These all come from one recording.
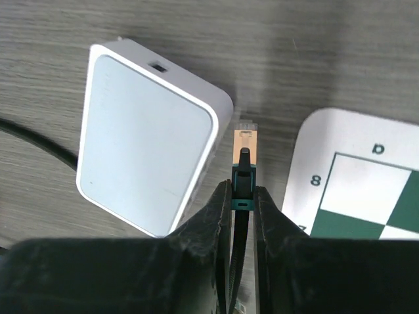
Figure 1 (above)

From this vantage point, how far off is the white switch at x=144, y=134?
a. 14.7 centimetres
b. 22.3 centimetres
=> a.
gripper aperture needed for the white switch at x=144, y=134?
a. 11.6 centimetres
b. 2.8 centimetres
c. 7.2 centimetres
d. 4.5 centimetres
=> c.
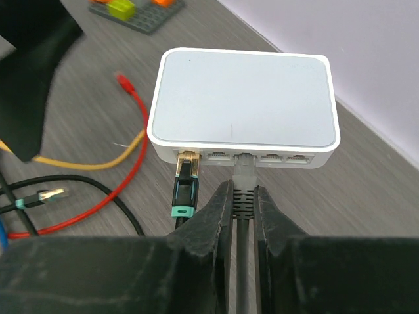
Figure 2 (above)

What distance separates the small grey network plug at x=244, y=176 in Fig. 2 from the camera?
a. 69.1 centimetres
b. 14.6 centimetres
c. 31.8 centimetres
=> b.
